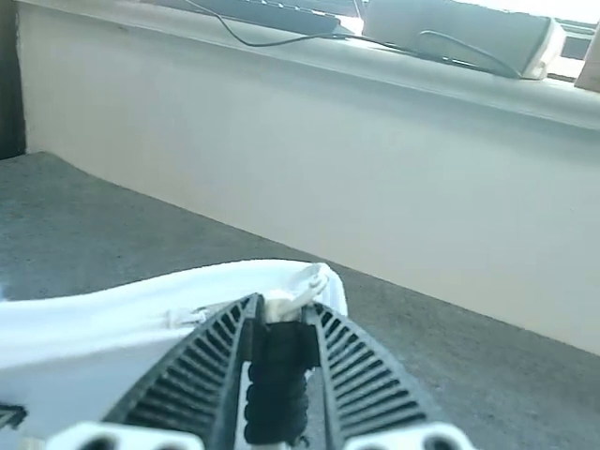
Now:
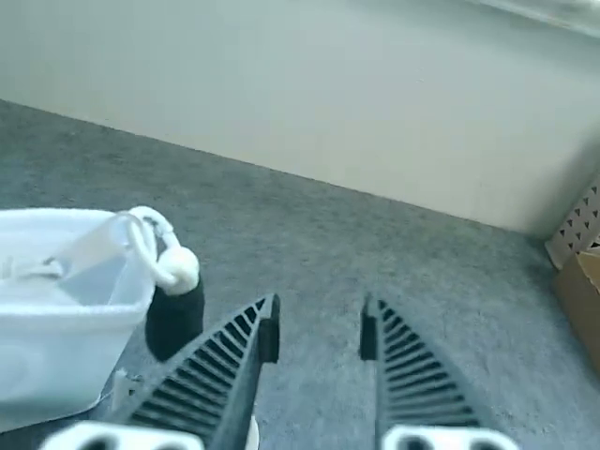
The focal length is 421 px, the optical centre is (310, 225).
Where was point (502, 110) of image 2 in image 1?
out of view
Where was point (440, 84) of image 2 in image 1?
[584, 217]
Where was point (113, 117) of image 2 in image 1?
[262, 228]
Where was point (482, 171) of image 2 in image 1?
out of view
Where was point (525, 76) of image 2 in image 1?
out of view
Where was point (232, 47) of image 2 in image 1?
[373, 175]
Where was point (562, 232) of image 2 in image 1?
out of view
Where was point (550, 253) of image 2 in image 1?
out of view
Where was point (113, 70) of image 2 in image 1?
[270, 191]
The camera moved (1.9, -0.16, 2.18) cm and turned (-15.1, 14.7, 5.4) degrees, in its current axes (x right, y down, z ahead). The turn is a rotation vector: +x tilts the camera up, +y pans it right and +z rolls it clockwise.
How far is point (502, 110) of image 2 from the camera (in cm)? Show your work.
In image 1: out of view, so can't triangulate
Depth by eye ~ 45.4 cm
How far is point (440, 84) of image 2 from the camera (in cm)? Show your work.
In image 1: (584, 217)
Lens distortion: small
Without the rotation = (584, 217) rotated by (15.1, -14.7, -5.4) degrees = (451, 91)
Parallax in x = 451 - 440 = 11 px
Pixels from centre = 451 - 310 = 141 px
Depth = (focal length * move right - pixels from centre * move ahead) / parallax = (421 * 1.9 - 141 * 2.18) / 11 = (799.9 - 307.38) / 11 = 492.52 / 11 = 44.8 cm
